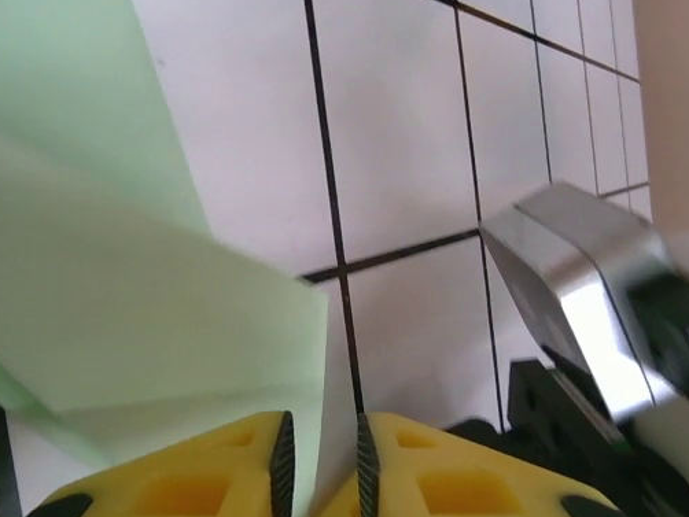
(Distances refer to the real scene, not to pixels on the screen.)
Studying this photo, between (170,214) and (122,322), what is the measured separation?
1.04 inches

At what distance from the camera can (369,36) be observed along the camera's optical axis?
18.4cm

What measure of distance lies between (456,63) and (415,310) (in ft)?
0.36

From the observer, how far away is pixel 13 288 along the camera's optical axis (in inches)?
3.72

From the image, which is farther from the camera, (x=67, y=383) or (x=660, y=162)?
(x=660, y=162)

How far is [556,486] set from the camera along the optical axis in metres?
0.07

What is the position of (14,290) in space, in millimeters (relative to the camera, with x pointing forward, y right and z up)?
(95, -59, -6)

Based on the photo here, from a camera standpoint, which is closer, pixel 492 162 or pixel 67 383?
pixel 67 383

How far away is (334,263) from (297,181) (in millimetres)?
28

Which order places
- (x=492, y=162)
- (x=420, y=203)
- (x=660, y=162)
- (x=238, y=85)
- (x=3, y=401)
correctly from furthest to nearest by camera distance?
(x=660, y=162), (x=492, y=162), (x=420, y=203), (x=238, y=85), (x=3, y=401)

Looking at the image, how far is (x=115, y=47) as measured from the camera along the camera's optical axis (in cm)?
11.1

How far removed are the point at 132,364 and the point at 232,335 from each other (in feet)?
0.08

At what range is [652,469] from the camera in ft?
0.45

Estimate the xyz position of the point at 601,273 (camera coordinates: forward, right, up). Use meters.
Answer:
(0.101, 0.047, -0.003)

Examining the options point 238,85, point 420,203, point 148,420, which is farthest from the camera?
point 420,203

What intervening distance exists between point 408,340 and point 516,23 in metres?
0.20

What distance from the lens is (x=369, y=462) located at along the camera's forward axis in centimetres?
7.9

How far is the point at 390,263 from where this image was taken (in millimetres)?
189

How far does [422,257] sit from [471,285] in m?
0.04

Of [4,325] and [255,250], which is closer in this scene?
[4,325]

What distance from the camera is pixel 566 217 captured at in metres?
0.12

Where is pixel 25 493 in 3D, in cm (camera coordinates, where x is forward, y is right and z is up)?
(9.6, -5.8, -4.2)

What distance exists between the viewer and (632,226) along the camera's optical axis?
0.342 ft
